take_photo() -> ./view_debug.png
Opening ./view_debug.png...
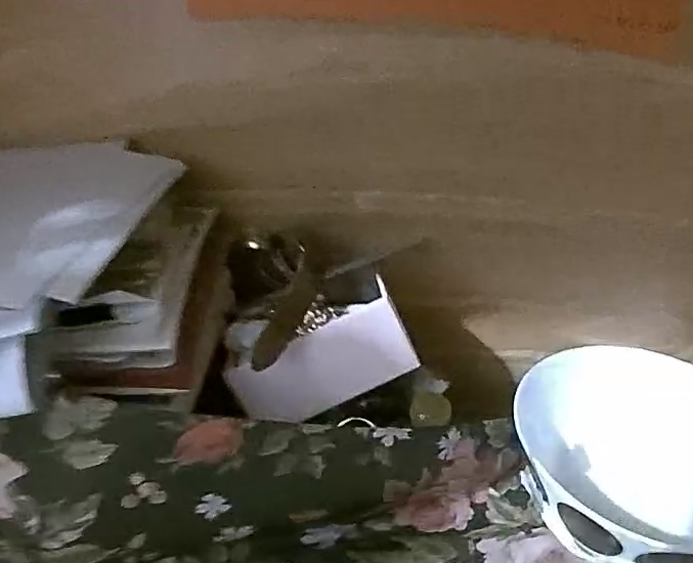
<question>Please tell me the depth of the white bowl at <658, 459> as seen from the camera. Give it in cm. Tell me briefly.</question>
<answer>Somewhere near 29.7 cm.</answer>
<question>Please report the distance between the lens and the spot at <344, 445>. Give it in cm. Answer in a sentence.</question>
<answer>I'd estimate 22.4 cm.</answer>
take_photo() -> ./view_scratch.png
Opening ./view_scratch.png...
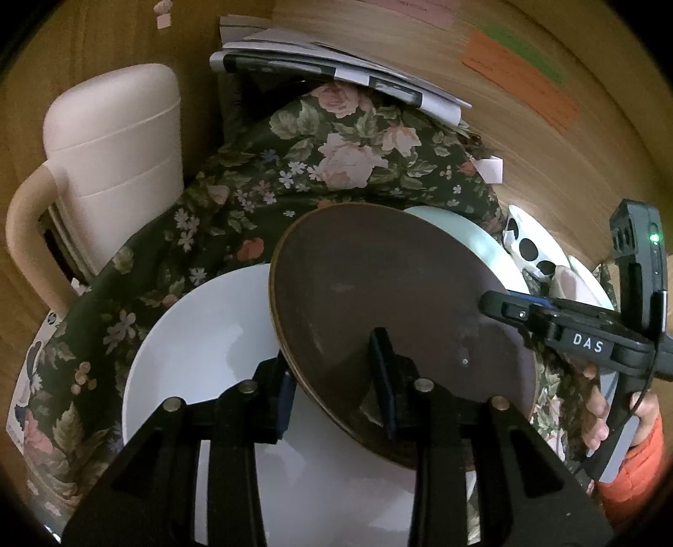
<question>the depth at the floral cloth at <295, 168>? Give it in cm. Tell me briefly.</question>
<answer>21.4 cm, roughly.</answer>
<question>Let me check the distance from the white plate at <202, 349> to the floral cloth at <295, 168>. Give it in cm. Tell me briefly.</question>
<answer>Close to 16.7 cm.</answer>
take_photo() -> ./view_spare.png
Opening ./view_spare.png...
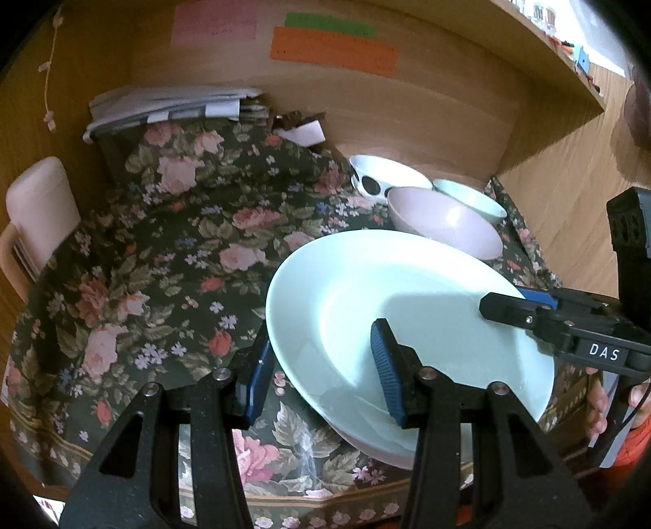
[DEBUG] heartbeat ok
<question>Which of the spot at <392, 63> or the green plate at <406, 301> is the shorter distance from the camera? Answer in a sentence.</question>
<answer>The green plate at <406, 301> is closer to the camera.</answer>
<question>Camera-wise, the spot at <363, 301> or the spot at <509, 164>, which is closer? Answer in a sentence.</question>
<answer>The spot at <363, 301> is nearer the lens.</answer>
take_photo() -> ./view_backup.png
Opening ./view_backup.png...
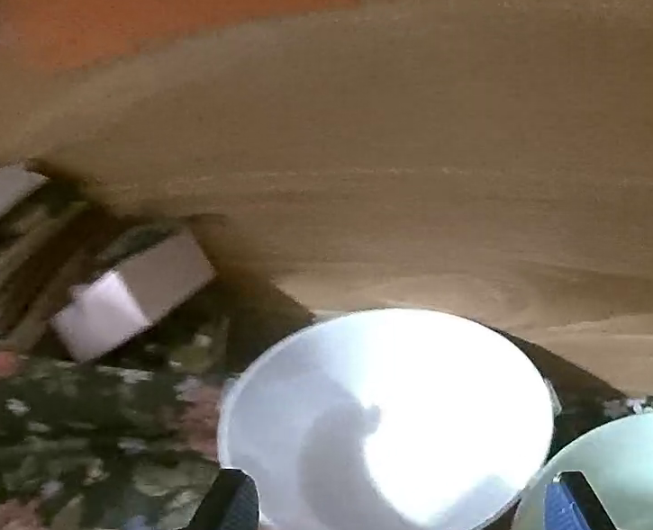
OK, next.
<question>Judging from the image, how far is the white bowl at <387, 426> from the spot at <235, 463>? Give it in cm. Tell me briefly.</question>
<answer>9.5 cm</answer>
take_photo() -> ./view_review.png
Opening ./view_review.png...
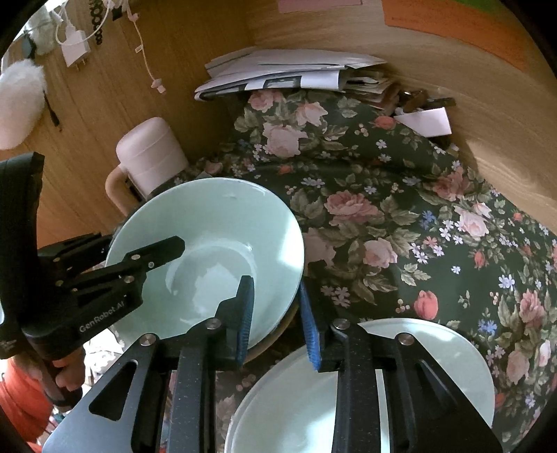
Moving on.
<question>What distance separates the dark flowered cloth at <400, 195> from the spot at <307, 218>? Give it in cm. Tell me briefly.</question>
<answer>About 11.9 cm.</answer>
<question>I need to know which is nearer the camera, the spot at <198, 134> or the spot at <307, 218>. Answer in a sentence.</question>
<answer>The spot at <307, 218> is closer.</answer>
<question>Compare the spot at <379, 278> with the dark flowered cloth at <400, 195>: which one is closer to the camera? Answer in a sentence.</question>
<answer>The spot at <379, 278> is nearer.</answer>
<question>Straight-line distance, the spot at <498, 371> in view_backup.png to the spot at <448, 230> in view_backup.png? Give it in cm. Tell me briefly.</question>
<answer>Estimated: 7.1 cm.</answer>
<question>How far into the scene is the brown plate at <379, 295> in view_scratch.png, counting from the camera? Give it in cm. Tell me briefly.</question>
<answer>Depth: 16.1 cm.</answer>
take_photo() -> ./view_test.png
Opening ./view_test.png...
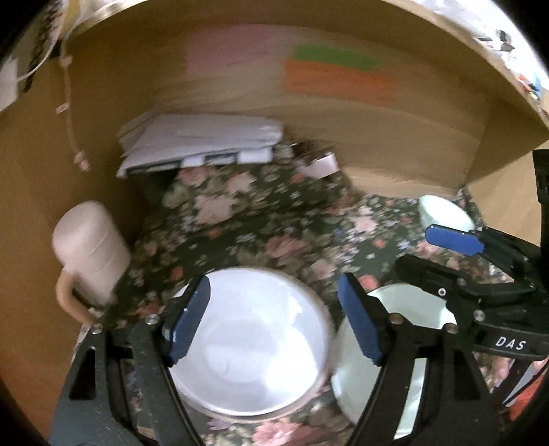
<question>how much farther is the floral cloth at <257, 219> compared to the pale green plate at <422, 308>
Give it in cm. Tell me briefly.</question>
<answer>13.2 cm.</answer>
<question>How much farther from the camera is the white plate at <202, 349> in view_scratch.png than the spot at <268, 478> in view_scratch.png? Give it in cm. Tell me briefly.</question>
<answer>2.6 cm, approximately.</answer>
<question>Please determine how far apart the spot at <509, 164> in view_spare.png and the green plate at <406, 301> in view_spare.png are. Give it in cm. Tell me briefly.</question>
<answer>roughly 51.0 cm</answer>
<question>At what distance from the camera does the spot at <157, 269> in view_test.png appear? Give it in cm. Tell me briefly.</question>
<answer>26.0 cm from the camera.</answer>
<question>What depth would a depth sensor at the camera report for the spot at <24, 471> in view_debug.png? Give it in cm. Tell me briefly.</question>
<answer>Estimated at 18.0 cm.</answer>
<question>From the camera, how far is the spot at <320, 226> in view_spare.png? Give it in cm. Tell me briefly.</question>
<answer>Estimated at 30.7 cm.</answer>
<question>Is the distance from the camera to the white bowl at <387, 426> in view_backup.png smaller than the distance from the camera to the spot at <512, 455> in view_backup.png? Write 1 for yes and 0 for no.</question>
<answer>0</answer>
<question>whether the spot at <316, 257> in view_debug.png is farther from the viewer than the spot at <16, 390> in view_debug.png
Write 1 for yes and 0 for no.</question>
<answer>1</answer>
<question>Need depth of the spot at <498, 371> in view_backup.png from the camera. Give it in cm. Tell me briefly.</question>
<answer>About 25.1 cm from the camera.</answer>
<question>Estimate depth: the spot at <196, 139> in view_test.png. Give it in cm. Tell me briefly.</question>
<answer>Approximately 25.7 cm.</answer>
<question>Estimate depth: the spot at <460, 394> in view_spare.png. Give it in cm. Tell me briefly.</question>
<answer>Estimated at 6.7 cm.</answer>
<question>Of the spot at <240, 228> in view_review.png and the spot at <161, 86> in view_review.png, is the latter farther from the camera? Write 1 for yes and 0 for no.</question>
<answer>1</answer>
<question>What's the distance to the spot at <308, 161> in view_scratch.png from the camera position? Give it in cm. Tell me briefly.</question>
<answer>Around 20.9 cm.</answer>
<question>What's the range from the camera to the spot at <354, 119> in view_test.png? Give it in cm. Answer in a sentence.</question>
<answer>The depth is 34.7 cm.</answer>
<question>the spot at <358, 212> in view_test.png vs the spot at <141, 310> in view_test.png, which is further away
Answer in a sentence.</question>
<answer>The spot at <358, 212> in view_test.png sits farther back.</answer>
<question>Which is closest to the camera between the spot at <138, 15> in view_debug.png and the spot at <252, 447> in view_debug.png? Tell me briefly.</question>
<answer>The spot at <252, 447> in view_debug.png, it seems.</answer>
